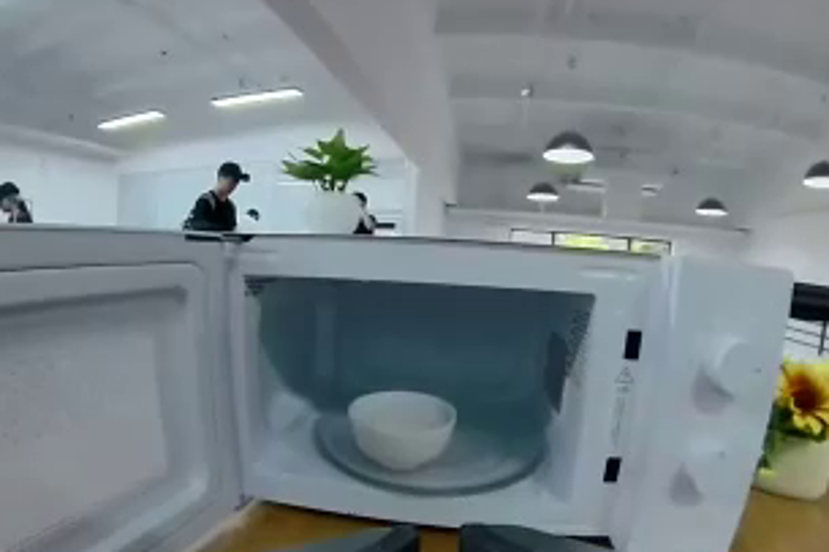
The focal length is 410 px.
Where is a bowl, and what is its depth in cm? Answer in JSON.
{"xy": [400, 428], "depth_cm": 38.3}
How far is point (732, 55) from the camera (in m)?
3.238
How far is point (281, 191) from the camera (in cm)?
466.0
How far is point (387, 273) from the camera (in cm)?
30.4
